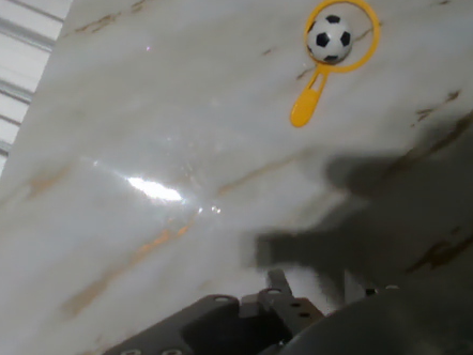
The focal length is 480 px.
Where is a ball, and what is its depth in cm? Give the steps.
Pixel: (327, 36)
Opposite edges: (329, 15), (329, 62)
Span in the image = 62 − 15 = 47 px
Actual span ≈ 3.5 cm
Distance = focal length × actual span ÷ span in the image = 480 × 3.5 ÷ 47 = 35.7 cm
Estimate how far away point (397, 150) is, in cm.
39.4
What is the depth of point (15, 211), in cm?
39.2
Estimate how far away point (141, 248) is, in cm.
39.1
